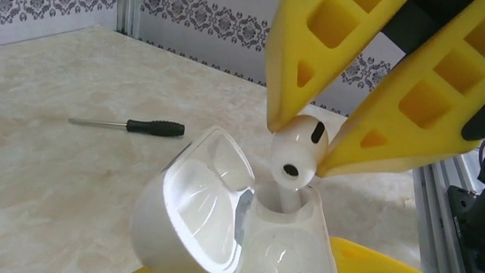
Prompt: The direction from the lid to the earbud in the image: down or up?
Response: up

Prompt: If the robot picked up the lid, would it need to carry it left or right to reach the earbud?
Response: right

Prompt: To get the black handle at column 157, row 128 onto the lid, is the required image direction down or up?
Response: down

